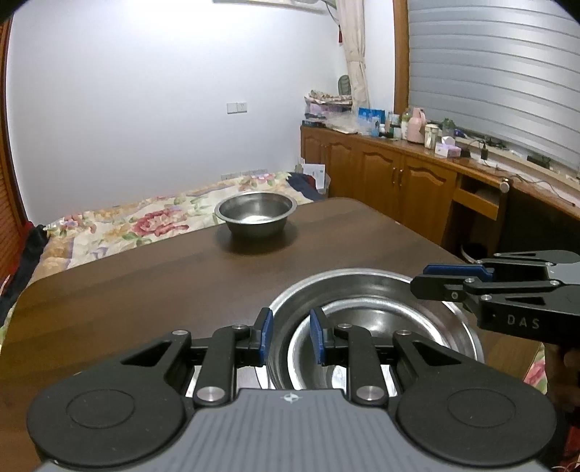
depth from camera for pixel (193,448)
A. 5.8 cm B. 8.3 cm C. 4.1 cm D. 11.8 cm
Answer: C
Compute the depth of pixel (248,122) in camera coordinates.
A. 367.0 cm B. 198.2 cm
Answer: B
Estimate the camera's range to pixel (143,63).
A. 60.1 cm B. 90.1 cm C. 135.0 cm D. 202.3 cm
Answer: C
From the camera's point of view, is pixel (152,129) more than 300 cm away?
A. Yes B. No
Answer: B
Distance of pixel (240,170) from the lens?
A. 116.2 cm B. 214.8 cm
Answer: B
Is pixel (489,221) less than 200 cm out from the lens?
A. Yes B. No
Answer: A
